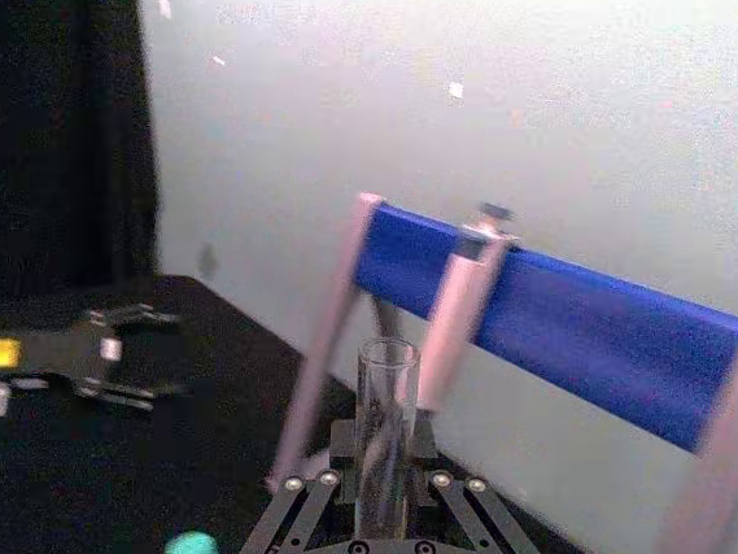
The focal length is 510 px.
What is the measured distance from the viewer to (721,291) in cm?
33.8

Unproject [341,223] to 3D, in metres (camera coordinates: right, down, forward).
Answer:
(-0.032, -0.063, 0.606)

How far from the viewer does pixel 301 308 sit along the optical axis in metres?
0.70

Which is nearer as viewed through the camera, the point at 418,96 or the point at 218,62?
the point at 418,96

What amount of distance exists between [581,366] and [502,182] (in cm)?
20.2

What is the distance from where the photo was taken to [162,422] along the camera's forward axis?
0.54 m

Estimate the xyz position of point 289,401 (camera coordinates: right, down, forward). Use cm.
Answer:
(-9.4, 14.7, 60.2)

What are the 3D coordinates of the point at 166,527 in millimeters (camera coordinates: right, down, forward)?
(-168, 208, 417)

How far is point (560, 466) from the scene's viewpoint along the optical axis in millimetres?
448

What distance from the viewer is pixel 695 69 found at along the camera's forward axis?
0.32 meters

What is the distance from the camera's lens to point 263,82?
0.67m

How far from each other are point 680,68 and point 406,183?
25.3 centimetres

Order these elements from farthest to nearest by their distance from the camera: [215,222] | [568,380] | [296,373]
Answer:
[215,222], [296,373], [568,380]

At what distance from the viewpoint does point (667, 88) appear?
338 millimetres

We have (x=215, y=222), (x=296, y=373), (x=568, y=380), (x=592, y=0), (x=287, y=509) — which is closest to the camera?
(x=287, y=509)

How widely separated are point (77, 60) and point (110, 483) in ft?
2.44

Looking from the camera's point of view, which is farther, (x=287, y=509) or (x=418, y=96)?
(x=418, y=96)

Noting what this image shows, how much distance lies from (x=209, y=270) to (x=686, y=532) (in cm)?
78.0

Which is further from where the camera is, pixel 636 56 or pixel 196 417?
pixel 196 417

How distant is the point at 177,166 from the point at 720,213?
0.82 m

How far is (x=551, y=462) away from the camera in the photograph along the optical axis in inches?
17.87

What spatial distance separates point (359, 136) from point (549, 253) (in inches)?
9.72

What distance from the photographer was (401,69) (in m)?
0.50
